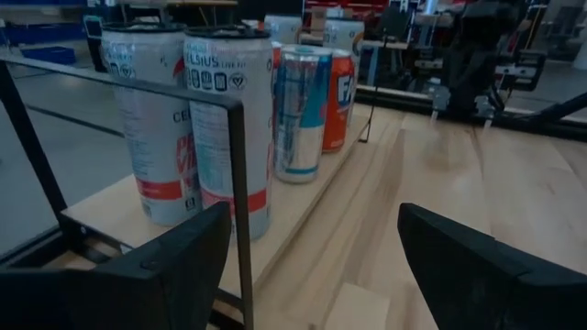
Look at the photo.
<question>Could you work out the full three-part move from my fingertips to the white can at (343, 28) in meters?</question>
<answer>0.054 metres to the right; 0.096 metres up; 0.347 metres forward</answer>
<question>How far forward along the gripper's axis does the white canned beverage at (141, 45) sit relative to the gripper's fingertips in meters?</question>
<answer>0.097 metres</answer>
<question>Would you say the white canned beverage at (141, 45) is left or right of the gripper?</question>
<answer>Left</answer>
<question>If I want the jaws centered on the white canned beverage at (141, 45) vertically in the wrist view, how far up or down do I go in meters?</question>
<answer>0.064 metres up</answer>
